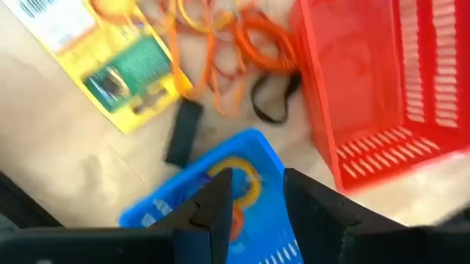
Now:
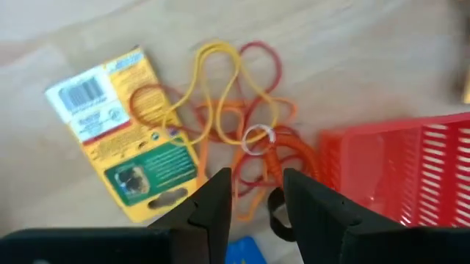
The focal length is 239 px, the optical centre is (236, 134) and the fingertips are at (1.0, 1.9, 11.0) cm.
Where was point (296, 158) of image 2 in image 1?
[270, 42]
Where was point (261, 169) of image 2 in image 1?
[236, 58]
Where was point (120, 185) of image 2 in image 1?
[100, 92]
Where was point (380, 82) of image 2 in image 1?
out of view
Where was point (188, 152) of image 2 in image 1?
[158, 46]
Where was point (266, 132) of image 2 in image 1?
[234, 15]
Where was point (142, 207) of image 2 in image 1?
[126, 113]
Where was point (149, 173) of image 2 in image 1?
[126, 75]
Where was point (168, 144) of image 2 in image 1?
[138, 41]
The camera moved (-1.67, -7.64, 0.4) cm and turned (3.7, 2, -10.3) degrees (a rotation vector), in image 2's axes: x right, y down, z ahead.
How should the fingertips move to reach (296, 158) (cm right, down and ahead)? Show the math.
Match in image 1: (270, 42)
Lens distortion: small
Without the rotation = (270, 42) rotated by (-3.7, -2, 10.3) degrees = (275, 66)
Parallax in y = 66 - 158 = -92 px
Pixels from centre = 66 - 134 = -68 px
Depth = (focal length * move down - pixels from centre * move ahead) / parallax = (239 * (-7.64) - (-68) * 0.4) / (-92) = (-1825.96 - (-27.2)) / (-92) = -1798.76 / (-92) = 19.6 cm
Right of the camera = (x - centre x) * depth / focal length = (296 - 236) * 19.6 / 239 = 4.9 cm
Down from the camera = (y - centre y) * depth / focal length = (158 - 134) * 19.6 / 239 = 2.0 cm
Offset = (right, down, depth) - fingertips = (4.9, 2.0, 19.6) - (1.0, 1.9, 11.0) = (3.9, 0.1, 8.6) cm
Would the fingertips close on that exact spot? no
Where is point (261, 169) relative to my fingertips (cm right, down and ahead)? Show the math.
Match in image 1: (236, 58)
Lens distortion: small
Without the rotation = (236, 58) rotated by (-3.7, -2, 10.3) degrees = (240, 75)
Parallax in y = 75 - 169 = -94 px
Pixels from centre = 75 - 134 = -59 px
Depth = (focal length * move down - pixels from centre * move ahead) / parallax = (239 * (-7.64) - (-59) * 0.4) / (-94) = (-1825.96 - (-23.6)) / (-94) = -1802.36 / (-94) = 19.2 cm
Right of the camera = (x - centre x) * depth / focal length = (261 - 236) * 19.2 / 239 = 2.0 cm
Down from the camera = (y - centre y) * depth / focal length = (169 - 134) * 19.2 / 239 = 2.8 cm
Offset = (right, down, depth) - fingertips = (2.0, 2.8, 19.2) - (1.0, 1.9, 11.0) = (1.0, 0.9, 8.2) cm
Would the fingertips close on that exact spot? no
